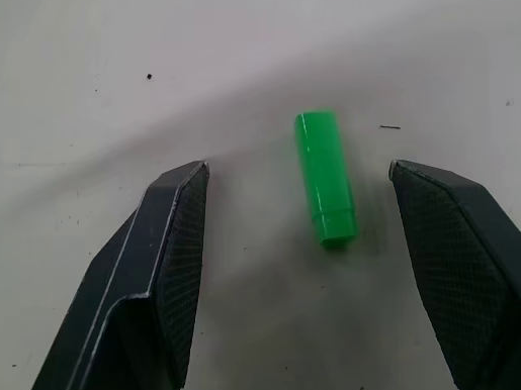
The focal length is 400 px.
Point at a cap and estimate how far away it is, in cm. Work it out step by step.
Location: (325, 178)
Edge pixels: (311, 111), (341, 247)
Span in pixels = √((341 − 311)² + (247 − 111)²) = 139 px
Actual span ≈ 3.6 cm
Distance from the camera = focal length × actual span / span in pixels = 400 × 3.6 / 139 = 10.4 cm
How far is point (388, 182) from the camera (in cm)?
10.7
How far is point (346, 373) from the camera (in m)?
0.088
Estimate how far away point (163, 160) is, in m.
0.110
